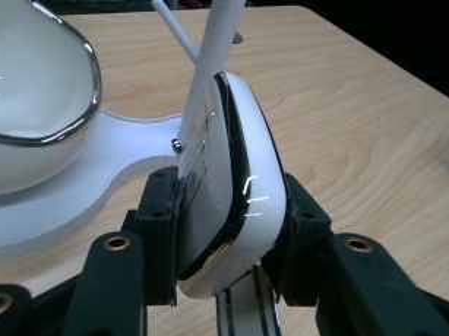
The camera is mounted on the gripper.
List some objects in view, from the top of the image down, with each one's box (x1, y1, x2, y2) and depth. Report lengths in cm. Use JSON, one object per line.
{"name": "white rod", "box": [152, 0, 199, 63], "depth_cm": 21.9}
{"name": "white rod", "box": [177, 0, 244, 140], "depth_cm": 18.4}

